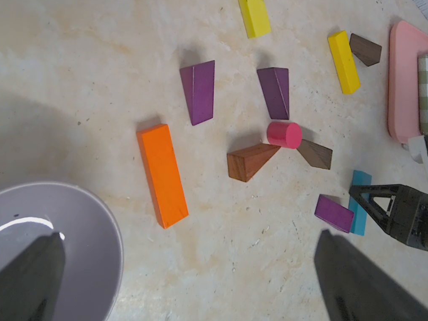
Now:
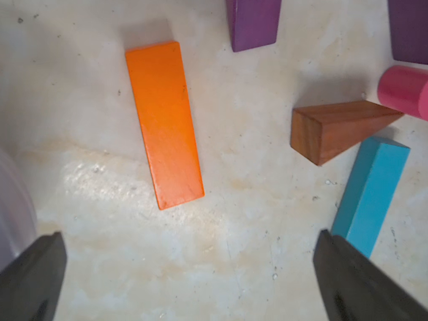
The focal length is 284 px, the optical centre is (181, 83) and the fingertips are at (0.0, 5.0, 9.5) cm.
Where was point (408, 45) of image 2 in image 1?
[275, 110]
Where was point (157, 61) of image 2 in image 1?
[157, 136]
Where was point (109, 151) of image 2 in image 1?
[129, 197]
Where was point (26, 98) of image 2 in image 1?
[81, 170]
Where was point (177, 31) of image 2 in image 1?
[163, 118]
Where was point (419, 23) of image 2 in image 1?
[277, 99]
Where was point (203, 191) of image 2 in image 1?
[187, 212]
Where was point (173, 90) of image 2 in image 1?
[167, 151]
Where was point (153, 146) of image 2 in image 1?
[158, 188]
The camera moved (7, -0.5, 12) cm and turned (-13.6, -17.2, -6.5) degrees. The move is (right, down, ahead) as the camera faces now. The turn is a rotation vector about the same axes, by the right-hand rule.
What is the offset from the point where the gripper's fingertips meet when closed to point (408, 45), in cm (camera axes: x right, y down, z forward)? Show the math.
Same point in image 1: (275, 110)
Lens distortion: small
Without the rotation = (275, 110) rotated by (13.6, 17.2, 6.5) degrees = (384, 58)
Disparity in x = 384 - 408 = -24 px
Pixels from centre = 384 - 181 = 203 px
Depth = (focal length * move right - pixels from centre * move ahead) / disparity = (284 * 7 - 203 * 12) / (-24) = (1988 - 2436) / (-24) = -448 / (-24) = 18.7 cm
Right of the camera = (x - centre x) * depth / focal length = (408 - 181) * 18.7 / 284 = 14.9 cm
Down from the camera = (y - centre y) * depth / focal length = (45 - 83) * 18.7 / 284 = -2.5 cm
Offset = (right, down, depth) - fingertips = (14.9, -2.5, 18.7) - (0.0, 5.0, 9.5) = (14.9, -7.5, 9.2) cm
Between the fingers? no
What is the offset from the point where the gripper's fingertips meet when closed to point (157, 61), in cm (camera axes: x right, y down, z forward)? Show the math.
Same point in image 1: (157, 136)
Lens distortion: small
Without the rotation = (157, 136) rotated by (13.6, 17.2, 6.5) degrees = (241, 70)
Disparity in x = 241 - 157 = 84 px
Pixels from centre = 241 - 181 = 60 px
Depth = (focal length * move right - pixels from centre * move ahead) / disparity = (284 * 7 - 60 * 12) / 84 = (1988 - 720) / 84 = 1268 / 84 = 15.1 cm
Right of the camera = (x - centre x) * depth / focal length = (157 - 181) * 15.1 / 284 = -1.3 cm
Down from the camera = (y - centre y) * depth / focal length = (61 - 83) * 15.1 / 284 = -1.2 cm
Offset = (right, down, depth) - fingertips = (-1.3, -1.2, 15.1) - (0.0, 5.0, 9.5) = (-1.3, -6.2, 5.6) cm
Between the fingers? no
